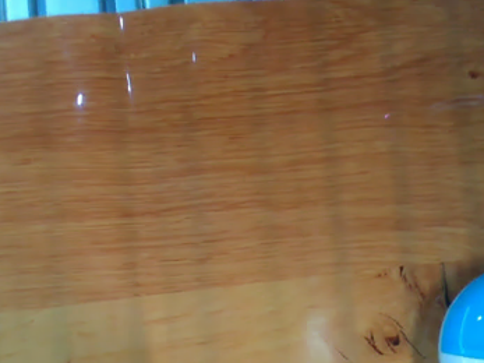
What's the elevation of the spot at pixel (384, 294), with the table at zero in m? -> 0.00
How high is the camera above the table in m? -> 0.36
